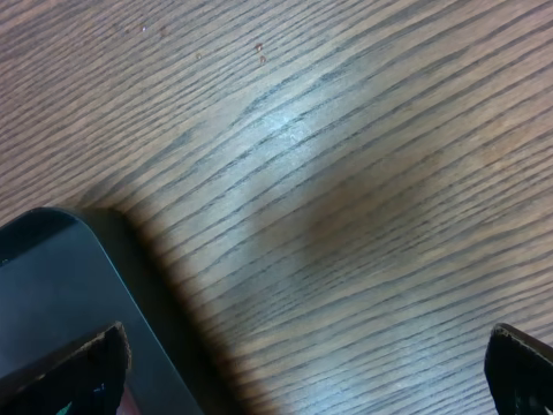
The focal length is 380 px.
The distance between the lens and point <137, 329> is 0.227 m.
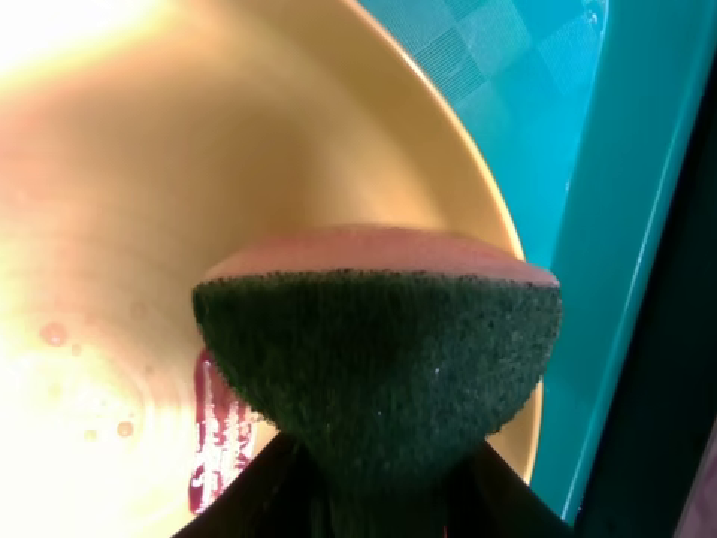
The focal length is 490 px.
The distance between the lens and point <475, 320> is 0.069 m.
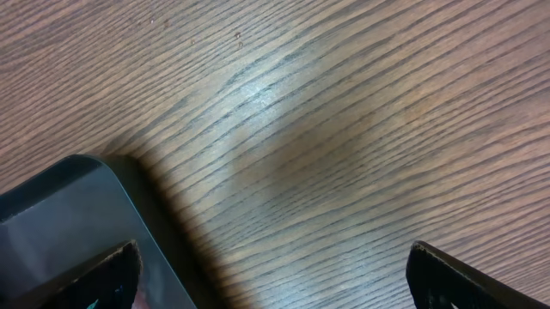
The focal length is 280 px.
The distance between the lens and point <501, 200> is 0.200 m.
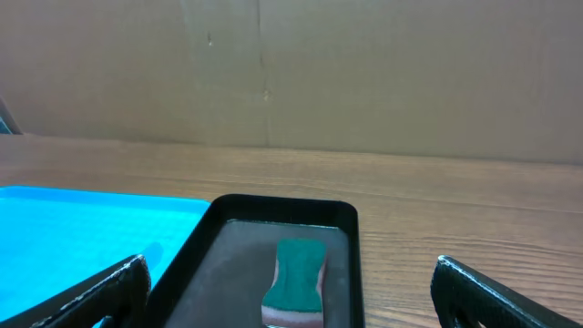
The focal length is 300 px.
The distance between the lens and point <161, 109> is 0.672 m.
